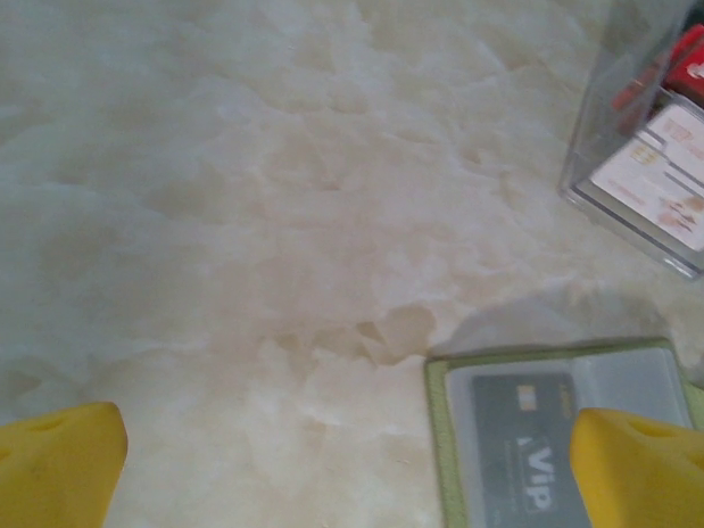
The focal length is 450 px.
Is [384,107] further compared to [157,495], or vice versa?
[384,107]

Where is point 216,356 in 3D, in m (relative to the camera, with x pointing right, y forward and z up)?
(-0.054, 0.177, -0.037)

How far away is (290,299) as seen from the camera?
0.634 ft

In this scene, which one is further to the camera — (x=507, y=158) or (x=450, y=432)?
(x=507, y=158)

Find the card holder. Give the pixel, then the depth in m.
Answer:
[437, 468], 0.193 m

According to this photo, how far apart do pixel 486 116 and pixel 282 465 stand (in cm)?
21.3

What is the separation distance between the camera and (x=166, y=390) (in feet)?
0.55

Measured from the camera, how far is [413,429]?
19.5 centimetres

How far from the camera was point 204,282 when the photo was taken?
18.3cm

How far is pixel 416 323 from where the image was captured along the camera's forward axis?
209 mm

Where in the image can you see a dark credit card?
(522, 445)

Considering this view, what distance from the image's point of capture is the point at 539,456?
7.84 inches

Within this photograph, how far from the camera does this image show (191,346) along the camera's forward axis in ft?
0.57

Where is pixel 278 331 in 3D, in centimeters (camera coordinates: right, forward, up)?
(-3.1, 18.8, -2.8)

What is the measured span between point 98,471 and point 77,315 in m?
0.10

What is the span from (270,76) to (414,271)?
119mm

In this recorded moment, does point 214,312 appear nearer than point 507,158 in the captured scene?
Yes

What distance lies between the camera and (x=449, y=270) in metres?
0.22

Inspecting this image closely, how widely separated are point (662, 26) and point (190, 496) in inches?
13.26
